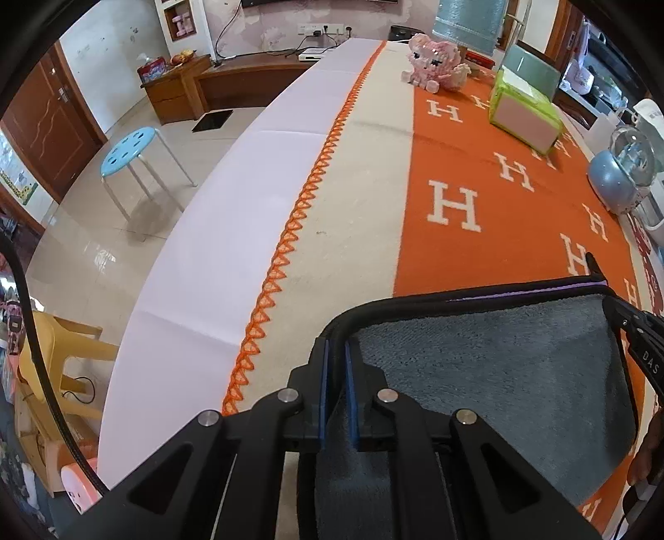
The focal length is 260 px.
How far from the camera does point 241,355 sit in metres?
0.135

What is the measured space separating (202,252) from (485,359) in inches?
7.67

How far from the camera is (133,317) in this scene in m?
0.144

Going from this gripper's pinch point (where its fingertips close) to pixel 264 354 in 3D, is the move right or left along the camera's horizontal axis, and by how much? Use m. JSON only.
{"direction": "left", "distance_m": 0.037}

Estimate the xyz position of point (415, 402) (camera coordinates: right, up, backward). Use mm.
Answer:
(26, -37, -69)

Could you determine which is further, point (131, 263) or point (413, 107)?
point (131, 263)

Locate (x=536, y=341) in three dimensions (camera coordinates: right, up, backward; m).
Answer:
(0.135, -0.040, -0.124)

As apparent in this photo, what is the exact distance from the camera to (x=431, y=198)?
181 mm

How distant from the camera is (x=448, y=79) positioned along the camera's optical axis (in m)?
0.256

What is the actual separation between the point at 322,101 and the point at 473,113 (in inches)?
8.09

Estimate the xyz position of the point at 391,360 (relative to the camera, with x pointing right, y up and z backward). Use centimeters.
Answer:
(3.2, -4.1, -12.5)

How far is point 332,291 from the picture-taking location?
0.150 metres

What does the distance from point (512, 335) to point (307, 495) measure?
0.478 ft

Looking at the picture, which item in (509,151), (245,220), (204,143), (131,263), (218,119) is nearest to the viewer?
(245,220)

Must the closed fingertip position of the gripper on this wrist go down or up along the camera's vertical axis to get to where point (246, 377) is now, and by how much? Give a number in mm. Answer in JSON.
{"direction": "down", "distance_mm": 19}

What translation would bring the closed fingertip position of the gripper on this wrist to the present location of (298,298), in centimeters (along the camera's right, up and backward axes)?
(-1.9, 2.5, -1.8)

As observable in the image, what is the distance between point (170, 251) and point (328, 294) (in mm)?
124

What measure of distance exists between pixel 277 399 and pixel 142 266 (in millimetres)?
1342

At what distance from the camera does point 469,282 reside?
0.152 meters

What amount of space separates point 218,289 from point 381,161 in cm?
16.4

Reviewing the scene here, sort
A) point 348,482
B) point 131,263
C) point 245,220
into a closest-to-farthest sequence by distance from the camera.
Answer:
1. point 348,482
2. point 245,220
3. point 131,263

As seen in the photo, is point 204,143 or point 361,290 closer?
point 361,290

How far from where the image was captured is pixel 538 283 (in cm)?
14.5

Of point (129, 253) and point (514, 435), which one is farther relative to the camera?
point (129, 253)

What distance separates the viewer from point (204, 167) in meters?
1.278

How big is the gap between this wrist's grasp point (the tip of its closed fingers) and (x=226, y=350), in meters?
0.061

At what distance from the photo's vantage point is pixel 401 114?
23.4 centimetres
